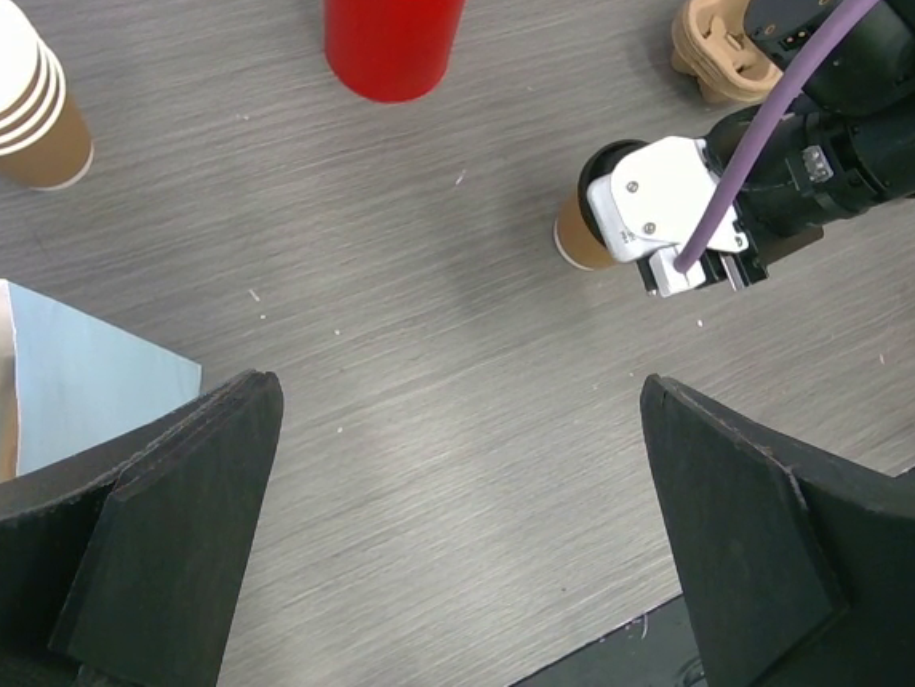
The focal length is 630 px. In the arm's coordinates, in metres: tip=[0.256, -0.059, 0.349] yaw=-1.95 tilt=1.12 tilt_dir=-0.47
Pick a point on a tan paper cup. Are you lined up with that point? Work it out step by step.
Tan paper cup: at (576, 245)
Where the gripper would land if lowered straight down: (380, 435)
Gap right in the picture ≈ 0.148 m
Gap up in the picture ≈ 0.146 m
Picture right, in the arm's axes = (cos(yaw), sin(yaw)) = (cos(-1.95), sin(-1.95)) = (-0.370, -0.929)
Picture up, in the arm's axes = (-sin(yaw), cos(yaw)) = (0.929, -0.370)
Move = gap right × picture right + gap up × picture up = 0.148 × (-0.370, -0.929) + 0.146 × (0.929, -0.370) = (0.081, -0.192) m
Target = tip + move = (0.256, -0.059) + (0.081, -0.192) = (0.337, -0.251) m
Distance to move = √(0.081² + (-0.192)²) = 0.208 m
Lined up (within 0.02 m)? 0.208 ≥ 0.02, so no
